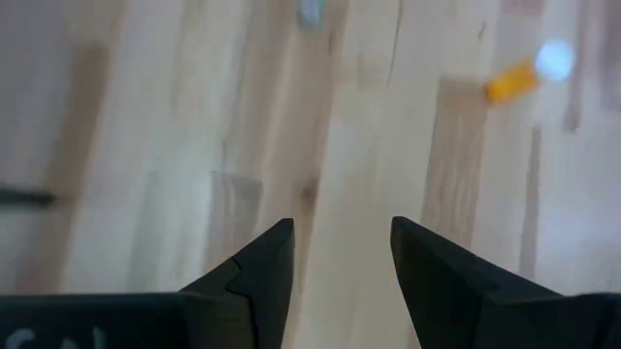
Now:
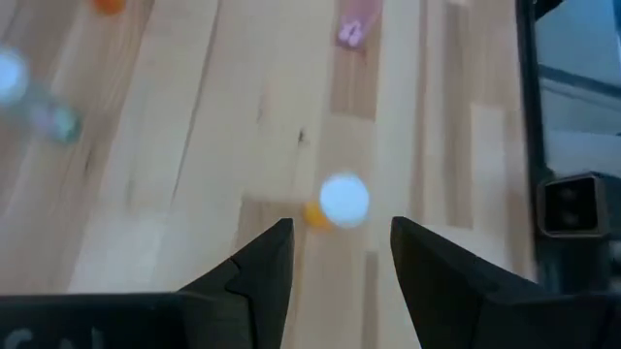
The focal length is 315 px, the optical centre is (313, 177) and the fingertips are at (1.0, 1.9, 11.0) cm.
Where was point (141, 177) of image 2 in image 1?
[366, 49]
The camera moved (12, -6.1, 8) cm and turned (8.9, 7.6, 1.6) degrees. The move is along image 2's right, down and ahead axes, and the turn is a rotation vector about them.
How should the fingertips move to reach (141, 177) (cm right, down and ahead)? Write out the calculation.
Same point in image 1: (366, 49)
Lens distortion: small
Without the rotation = (366, 49) rotated by (-8.9, -7.6, -1.6) degrees = (319, 104)
Shift in x = 319 - 141 = 178 px
Pixels from centre = 319 - 313 = 6 px
Depth = (focal length * move right - pixels from centre * move ahead) / shift = (315 * 12 - 6 * 8) / 178 = (3780 - 48) / 178 = 3732 / 178 = 21.0 cm
Right of the camera = (x - centre x) * depth / focal length = (141 - 313) * 21.0 / 315 = -11.5 cm
Down from the camera = (y - centre y) * depth / focal length = (177 - 177) * 21.0 / 315 = 0.0 cm
From the fingertips = (right, down, depth) - fingertips = (-11.5, 0.0, 21.0) - (1.0, 1.9, 11.0) = (-12.5, -1.9, 10.0) cm
Between the fingers? no
